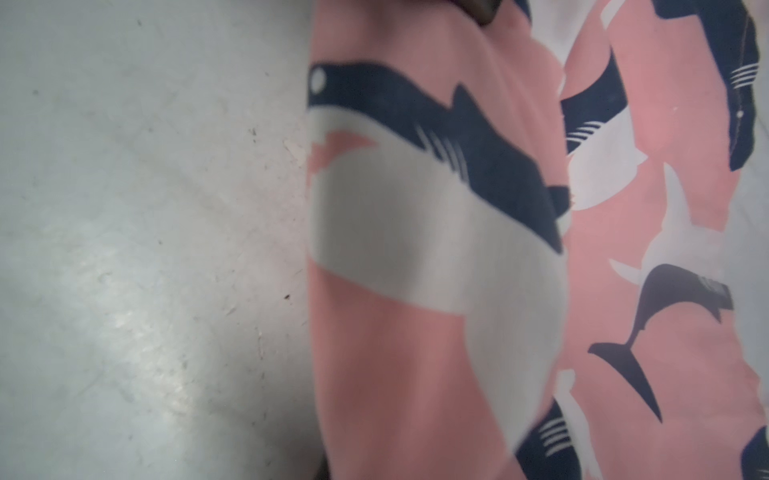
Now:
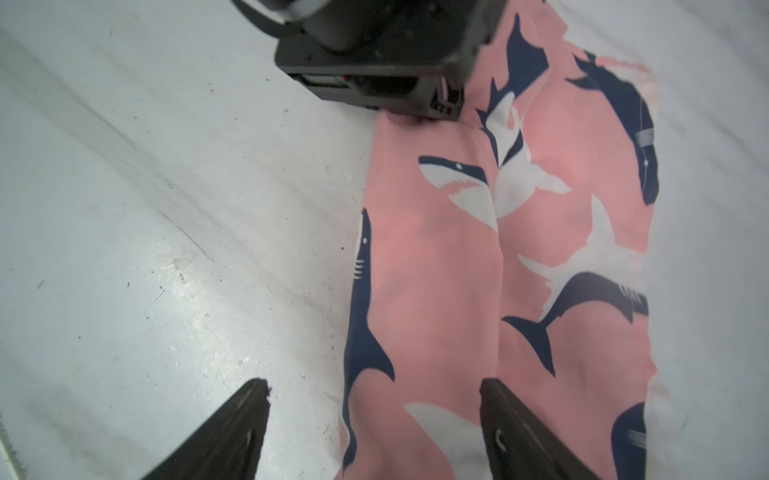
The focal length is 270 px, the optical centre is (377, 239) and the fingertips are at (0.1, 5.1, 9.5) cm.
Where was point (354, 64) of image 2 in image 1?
out of view
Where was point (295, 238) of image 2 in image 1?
[183, 282]
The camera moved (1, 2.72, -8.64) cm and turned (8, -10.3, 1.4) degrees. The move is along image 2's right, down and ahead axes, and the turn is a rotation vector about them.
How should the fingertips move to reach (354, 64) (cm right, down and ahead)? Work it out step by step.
Match in image 1: out of view, so can't triangulate
Depth ≈ 10.3 cm
Right of the camera ≈ -0.9 cm
Down from the camera ≈ -6.3 cm
From the fingertips = (right, down, depth) − fingertips = (-0.9, -6.3, 10.3) − (0.1, 5.1, 9.5) = (-1.0, -11.4, 0.8) cm
Would the fingertips close on that exact spot? no
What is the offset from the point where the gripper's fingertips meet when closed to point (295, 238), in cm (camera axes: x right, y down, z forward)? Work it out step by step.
Match in image 1: (183, 282)
Lens distortion: small
With the camera's turn undone = (183, 282) rotated by (-8, 10.3, -1.4) degrees = (246, 319)
Disparity in y = 319 − 238 = 81 px
Pixels from centre = 319 − 239 = 80 px
Depth = (focal length × move down − pixels from centre × move ahead) / disparity = (270 × 2.72 − 80 × (-8.64)) / 81 = (734.4 − (-691.2)) / 81 = 1425.6 / 81 = 17.6 cm
Right of the camera = (x − centre x) × depth / focal length = (295 − 377) × 17.6 / 270 = -5.3 cm
Down from the camera = (y − centre y) × depth / focal length = (238 − 239) × 17.6 / 270 = -0.1 cm
From the fingertips = (right, down, depth) − fingertips = (-5.3, -0.1, 17.6) − (0.1, 5.1, 9.5) = (-5.4, -5.2, 8.1) cm
Would the fingertips close on that exact spot? no
